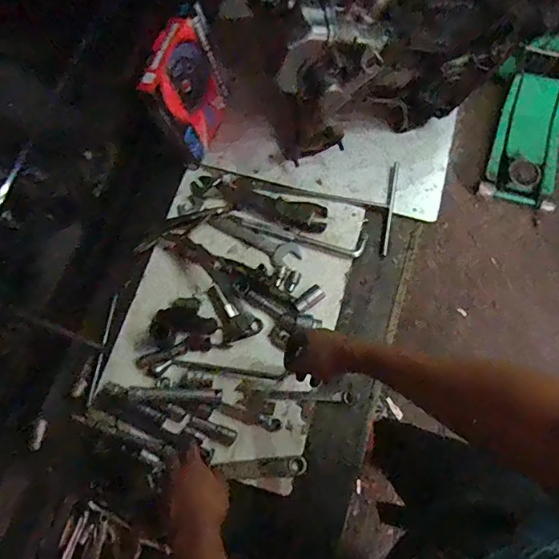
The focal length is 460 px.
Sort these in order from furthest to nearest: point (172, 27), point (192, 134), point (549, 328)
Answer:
point (549, 328), point (192, 134), point (172, 27)

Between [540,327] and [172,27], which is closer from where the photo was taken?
[172,27]

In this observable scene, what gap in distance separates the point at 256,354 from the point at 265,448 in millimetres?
152

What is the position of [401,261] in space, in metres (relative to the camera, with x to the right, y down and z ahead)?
(0.226, -0.033, 0.851)

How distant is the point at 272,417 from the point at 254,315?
0.174m

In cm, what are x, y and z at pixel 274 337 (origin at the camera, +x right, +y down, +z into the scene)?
(-0.9, 10.1, 79.6)

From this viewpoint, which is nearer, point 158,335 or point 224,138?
point 158,335

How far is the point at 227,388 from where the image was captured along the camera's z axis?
0.760 meters

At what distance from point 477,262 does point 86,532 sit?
1.358 m

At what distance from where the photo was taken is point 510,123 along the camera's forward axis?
62.03 inches

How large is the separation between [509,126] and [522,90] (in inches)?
5.84

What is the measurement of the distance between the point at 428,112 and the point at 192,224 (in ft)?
1.592

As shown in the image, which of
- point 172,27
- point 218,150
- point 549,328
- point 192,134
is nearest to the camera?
point 172,27

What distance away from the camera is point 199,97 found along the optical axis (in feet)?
2.736

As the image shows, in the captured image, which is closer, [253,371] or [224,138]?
[253,371]

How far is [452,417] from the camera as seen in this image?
0.475 meters

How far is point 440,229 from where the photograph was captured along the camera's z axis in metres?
1.526

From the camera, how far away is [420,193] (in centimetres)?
87.7

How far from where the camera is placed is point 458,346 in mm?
1496

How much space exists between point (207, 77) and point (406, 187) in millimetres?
425

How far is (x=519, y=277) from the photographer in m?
1.540

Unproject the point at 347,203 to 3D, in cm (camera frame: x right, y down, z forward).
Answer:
(13.1, -14.5, 88.0)

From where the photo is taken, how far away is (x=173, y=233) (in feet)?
2.708
